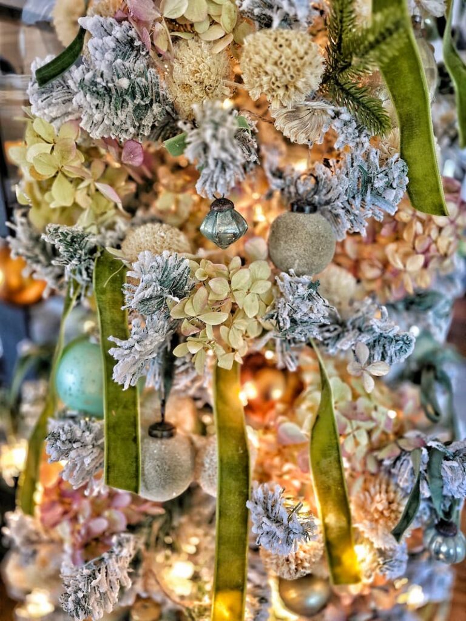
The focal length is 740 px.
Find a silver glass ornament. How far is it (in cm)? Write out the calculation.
Pixel: (165, 463)
Opposite edges: (162, 501), (167, 422)
Size in the image = √((167 - 162)² + (501 - 422)²) = 79 px
True size ≈ 6.2 cm
Distance = focal length × true size / size in the image = 740 × 6.2 / 79 = 58.1 cm
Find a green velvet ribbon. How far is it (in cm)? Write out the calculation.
Pixel: (114, 392)
Opposite edges: (105, 250), (125, 489)
Size in the image = √((125 - 105)² + (489 - 250)²) = 240 px
True size ≈ 18.1 cm
Distance = focal length × true size / size in the image = 740 × 18.1 / 240 = 55.8 cm
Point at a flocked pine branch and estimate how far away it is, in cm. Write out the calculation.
Pixel: (347, 188)
Opposite edges: (274, 188), (407, 183)
Size in the image = √((407 - 274)² + (188 - 183)²) = 133 px
True size ≈ 9.4 cm
Distance = focal length × true size / size in the image = 740 × 9.4 / 133 = 52.3 cm
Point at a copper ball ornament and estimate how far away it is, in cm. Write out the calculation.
Pixel: (304, 594)
Opposite edges: (278, 592), (330, 595)
Size in the image = √((330 - 278)² + (595 - 592)²) = 52 px
True size ≈ 4.4 cm
Distance = focal length × true size / size in the image = 740 × 4.4 / 52 = 62.6 cm
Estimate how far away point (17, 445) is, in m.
0.79
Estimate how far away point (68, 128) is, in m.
0.54
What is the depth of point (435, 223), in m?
0.63
